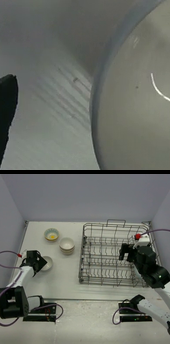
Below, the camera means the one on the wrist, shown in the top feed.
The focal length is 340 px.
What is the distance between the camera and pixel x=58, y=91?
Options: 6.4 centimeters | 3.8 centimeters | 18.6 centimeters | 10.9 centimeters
18.6 centimeters
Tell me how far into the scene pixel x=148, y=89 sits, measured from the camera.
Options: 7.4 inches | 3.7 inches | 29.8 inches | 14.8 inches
7.4 inches
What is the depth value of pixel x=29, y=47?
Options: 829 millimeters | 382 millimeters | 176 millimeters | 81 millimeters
176 millimeters
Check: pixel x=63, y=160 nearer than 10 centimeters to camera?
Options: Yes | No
No
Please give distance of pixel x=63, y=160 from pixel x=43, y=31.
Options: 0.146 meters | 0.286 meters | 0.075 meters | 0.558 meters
0.075 meters
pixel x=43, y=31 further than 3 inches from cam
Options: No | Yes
Yes
